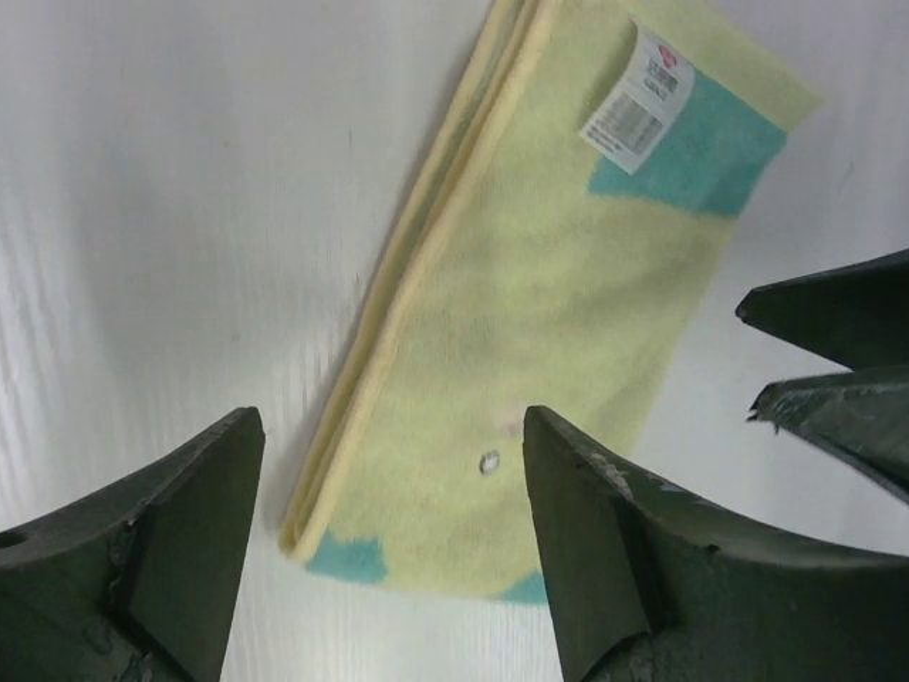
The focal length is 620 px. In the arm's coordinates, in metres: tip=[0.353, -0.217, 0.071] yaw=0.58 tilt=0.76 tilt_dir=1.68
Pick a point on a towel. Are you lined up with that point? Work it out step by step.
Towel: at (558, 240)
Going straight down, the gripper lands at: (317, 361)
Error right in the image ≈ 0.092 m
Error up in the image ≈ 0.038 m
Image right, in the arm's axes = (cos(yaw), sin(yaw)) = (cos(0.58), sin(0.58)) = (0.836, 0.548)
Image up, in the arm's axes = (-sin(yaw), cos(yaw)) = (-0.548, 0.836)
Move = error right * image right + error up * image up = 0.092 * (0.836, 0.548) + 0.038 * (-0.548, 0.836) = (0.056, 0.082) m
Goal = tip + move = (0.353, -0.217) + (0.056, 0.082) = (0.409, -0.135) m
Length of the move = sqrt(0.056^2 + 0.082^2) = 0.099 m
Lined up (within 0.02 m)? 0.099 >= 0.02, so no
